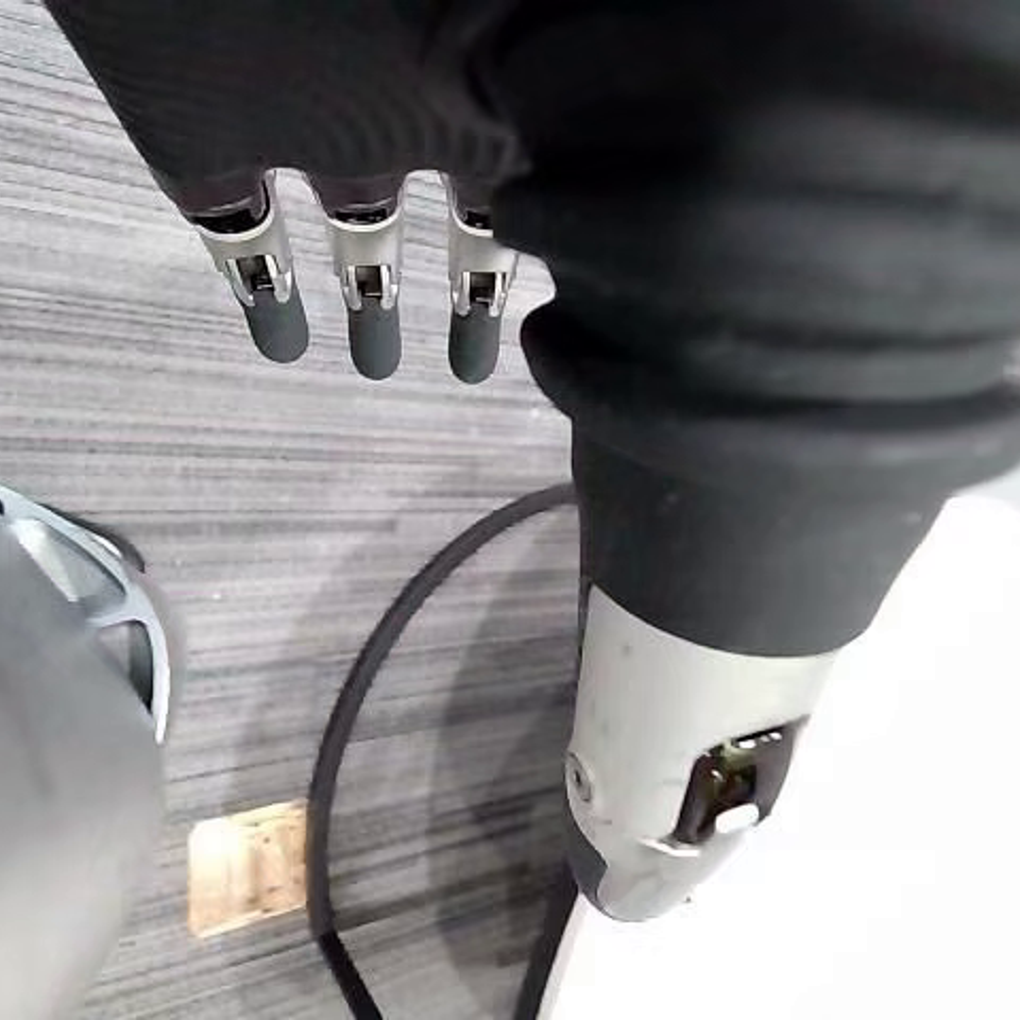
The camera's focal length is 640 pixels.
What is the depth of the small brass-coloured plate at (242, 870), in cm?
62.3
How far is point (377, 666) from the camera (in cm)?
67.2
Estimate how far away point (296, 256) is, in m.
0.600
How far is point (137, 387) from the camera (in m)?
0.548
